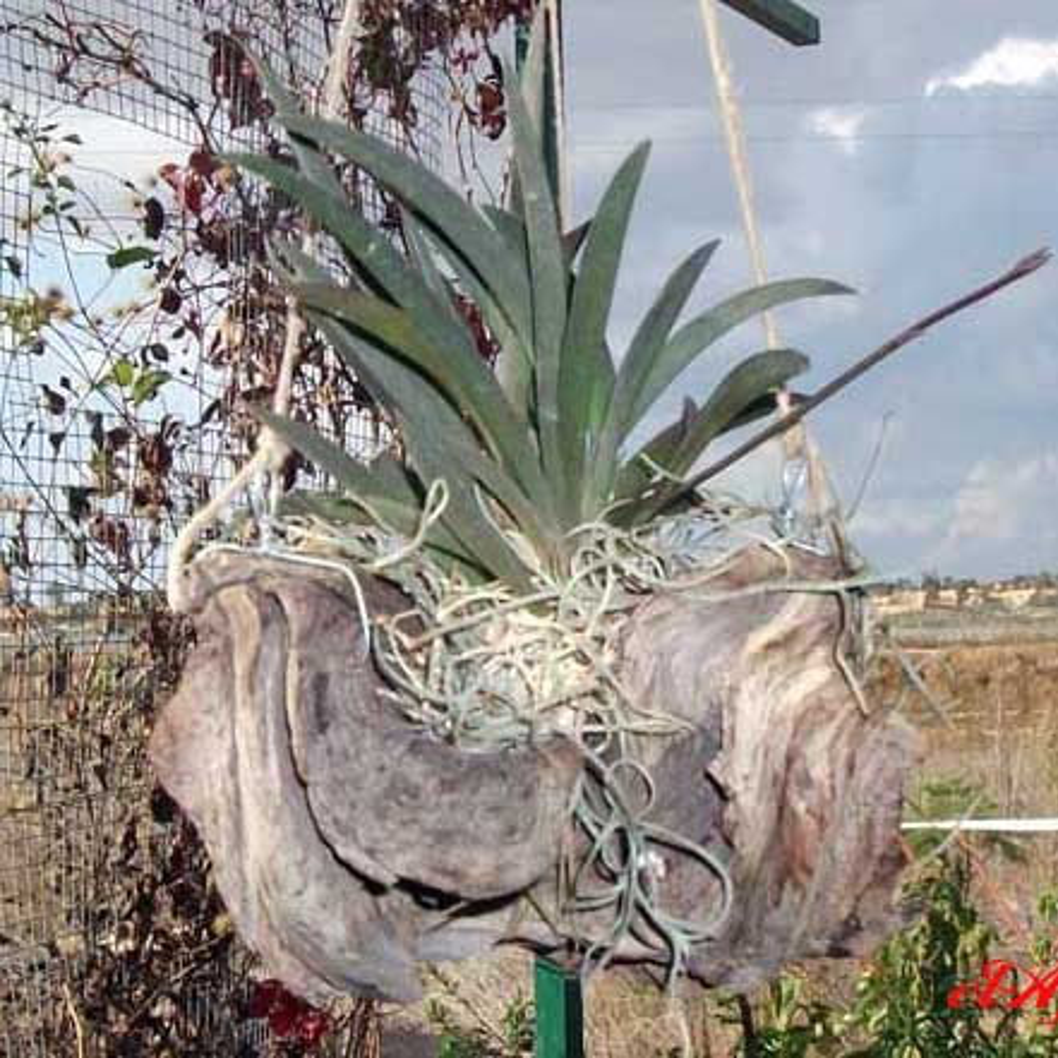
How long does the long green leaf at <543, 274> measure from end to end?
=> 1.0 ft
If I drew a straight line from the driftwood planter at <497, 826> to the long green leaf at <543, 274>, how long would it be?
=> 1.2 ft
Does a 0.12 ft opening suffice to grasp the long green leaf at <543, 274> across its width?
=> yep
